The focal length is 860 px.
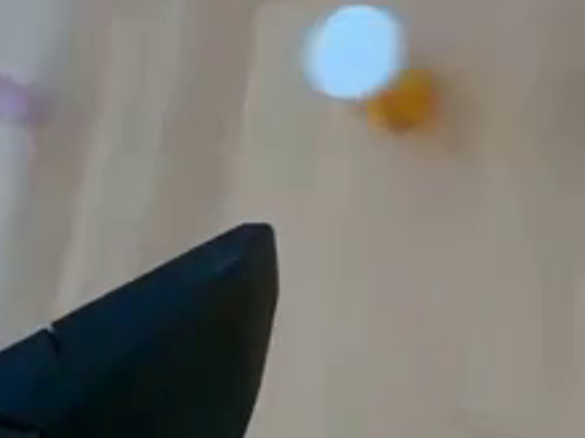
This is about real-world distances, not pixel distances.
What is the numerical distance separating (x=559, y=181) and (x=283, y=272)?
148 millimetres

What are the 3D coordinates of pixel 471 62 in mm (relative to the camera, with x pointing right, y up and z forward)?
(92, 80, 429)

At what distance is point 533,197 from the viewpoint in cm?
40.2

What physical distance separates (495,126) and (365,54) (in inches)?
3.20

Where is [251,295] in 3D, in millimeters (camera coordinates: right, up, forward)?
(-5, -9, 111)

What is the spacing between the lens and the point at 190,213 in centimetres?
48.5

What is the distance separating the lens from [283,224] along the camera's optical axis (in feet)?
1.50

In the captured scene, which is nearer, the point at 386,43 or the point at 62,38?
the point at 386,43

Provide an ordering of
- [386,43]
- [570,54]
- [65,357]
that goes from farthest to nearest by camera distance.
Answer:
[570,54], [386,43], [65,357]

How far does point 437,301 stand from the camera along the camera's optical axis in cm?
41.4

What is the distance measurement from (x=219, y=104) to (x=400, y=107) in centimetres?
12.0

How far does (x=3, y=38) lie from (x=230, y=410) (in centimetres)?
51.5

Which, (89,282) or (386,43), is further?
(89,282)

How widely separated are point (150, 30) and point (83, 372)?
46.8cm

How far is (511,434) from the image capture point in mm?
387

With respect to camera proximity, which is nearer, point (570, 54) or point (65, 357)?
point (65, 357)

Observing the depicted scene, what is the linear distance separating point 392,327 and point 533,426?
81 millimetres

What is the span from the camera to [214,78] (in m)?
0.50

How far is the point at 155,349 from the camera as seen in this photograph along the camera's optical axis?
8.4 cm

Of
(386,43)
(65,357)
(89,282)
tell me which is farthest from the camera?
(89,282)

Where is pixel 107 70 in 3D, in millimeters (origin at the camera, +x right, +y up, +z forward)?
(-106, 89, 530)

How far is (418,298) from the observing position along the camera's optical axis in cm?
41.8

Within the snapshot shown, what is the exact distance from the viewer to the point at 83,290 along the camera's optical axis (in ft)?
1.65
